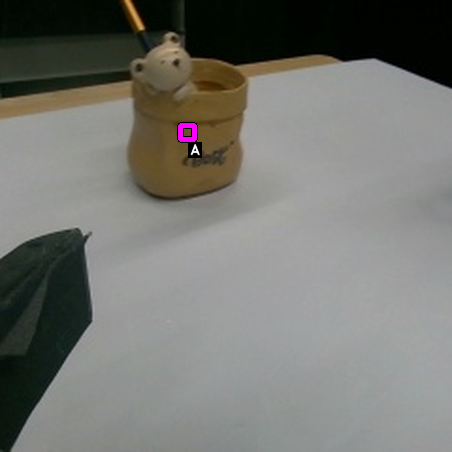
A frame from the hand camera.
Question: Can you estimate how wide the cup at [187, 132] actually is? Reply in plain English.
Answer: To fit around the cup at [187, 132], the fingers should spread 7.1 cm.

